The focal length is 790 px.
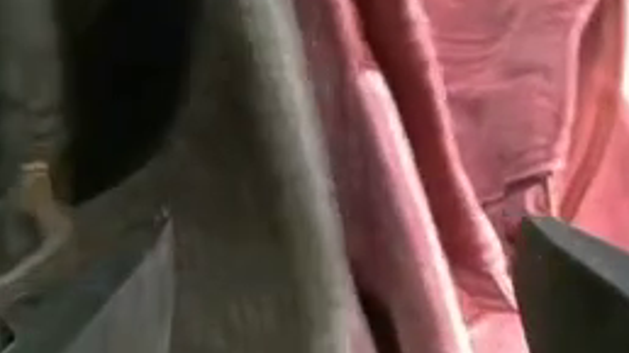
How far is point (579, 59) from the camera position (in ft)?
0.853

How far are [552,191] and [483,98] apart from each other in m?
0.043

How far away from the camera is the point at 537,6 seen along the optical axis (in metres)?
0.279

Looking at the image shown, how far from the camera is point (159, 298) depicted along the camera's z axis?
93 mm

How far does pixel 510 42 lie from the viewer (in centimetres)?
27.7

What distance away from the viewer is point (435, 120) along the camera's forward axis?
0.160 metres

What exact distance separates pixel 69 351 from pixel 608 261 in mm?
59

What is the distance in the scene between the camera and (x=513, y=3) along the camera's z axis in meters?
0.292

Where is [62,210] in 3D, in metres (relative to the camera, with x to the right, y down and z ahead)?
(-0.046, 0.006, 0.144)

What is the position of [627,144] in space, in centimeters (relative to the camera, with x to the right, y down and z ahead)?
(10.1, -1.1, 25.9)

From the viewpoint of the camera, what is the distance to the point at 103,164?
139mm

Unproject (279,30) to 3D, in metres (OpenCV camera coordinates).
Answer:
(-0.005, -0.022, 0.118)

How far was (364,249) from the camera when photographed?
165 mm

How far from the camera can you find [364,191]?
15.6cm

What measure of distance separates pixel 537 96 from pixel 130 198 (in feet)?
0.512
